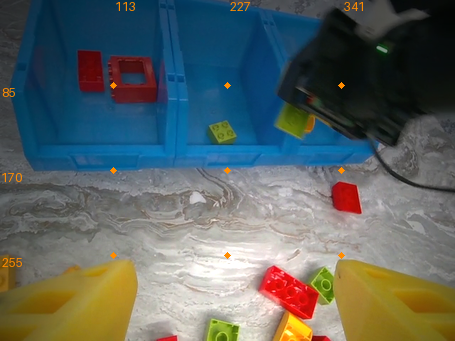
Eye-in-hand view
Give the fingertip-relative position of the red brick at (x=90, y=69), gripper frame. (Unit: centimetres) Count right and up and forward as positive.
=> [-20.5, +3.2, +34.6]
